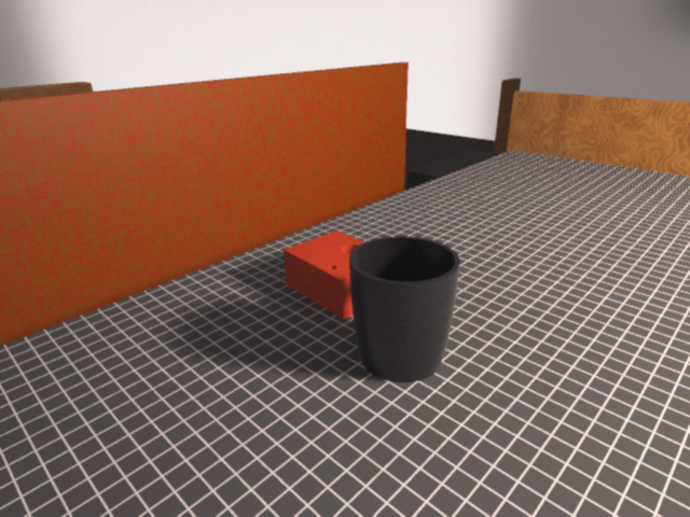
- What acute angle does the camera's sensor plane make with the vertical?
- Around 26°.
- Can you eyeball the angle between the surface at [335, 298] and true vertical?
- Around 0°.
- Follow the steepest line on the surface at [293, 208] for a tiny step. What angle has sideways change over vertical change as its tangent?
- Around 0°.
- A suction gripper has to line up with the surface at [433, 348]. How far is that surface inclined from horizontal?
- Around 84°.
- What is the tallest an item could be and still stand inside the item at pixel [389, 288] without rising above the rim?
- Around 9.9 centimetres.
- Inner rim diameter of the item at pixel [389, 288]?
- Around 8.4 centimetres.
